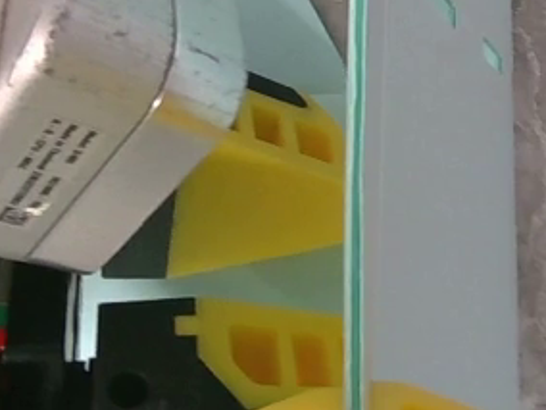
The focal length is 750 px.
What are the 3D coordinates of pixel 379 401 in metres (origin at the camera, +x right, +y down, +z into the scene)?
(0.012, 0.022, 0.085)

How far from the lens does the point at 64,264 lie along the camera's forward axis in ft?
0.384

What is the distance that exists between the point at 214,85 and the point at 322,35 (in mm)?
127

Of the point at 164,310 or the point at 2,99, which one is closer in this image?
the point at 2,99

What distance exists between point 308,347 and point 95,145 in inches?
2.61

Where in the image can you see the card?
[439,151]

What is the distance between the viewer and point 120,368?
124 millimetres

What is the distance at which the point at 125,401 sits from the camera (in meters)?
0.127

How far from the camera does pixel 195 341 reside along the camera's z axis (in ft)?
0.427

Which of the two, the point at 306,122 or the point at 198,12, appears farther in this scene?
the point at 306,122

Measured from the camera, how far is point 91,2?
0.263ft

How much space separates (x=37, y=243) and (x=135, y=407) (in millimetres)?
32

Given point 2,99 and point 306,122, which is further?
point 306,122

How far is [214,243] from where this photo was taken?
165 millimetres

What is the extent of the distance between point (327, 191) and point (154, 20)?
86 millimetres

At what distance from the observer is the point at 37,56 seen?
0.080 m

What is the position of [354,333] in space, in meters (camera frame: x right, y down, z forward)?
(0.008, 0.012, 0.074)

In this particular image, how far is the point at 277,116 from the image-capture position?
16.8cm
